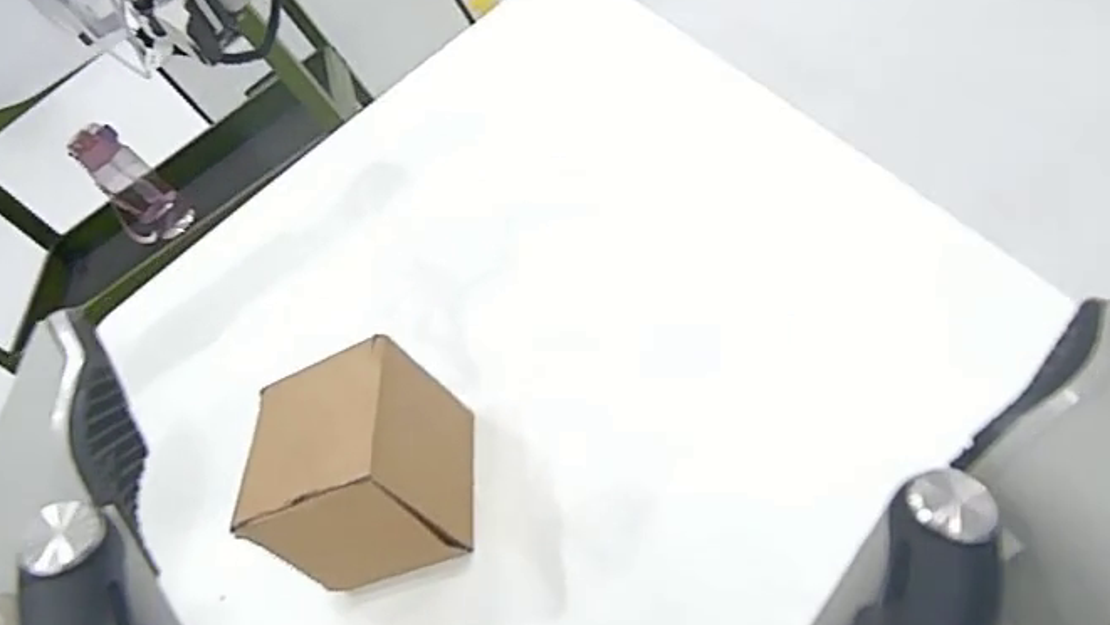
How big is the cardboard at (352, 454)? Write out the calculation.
Real size: about 12.6 cm
Edges: (352, 348), (352, 590)
Size in the image = 590 - 348 = 242 px
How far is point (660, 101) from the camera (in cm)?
53.4
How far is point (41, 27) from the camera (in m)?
0.49
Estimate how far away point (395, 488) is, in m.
0.35
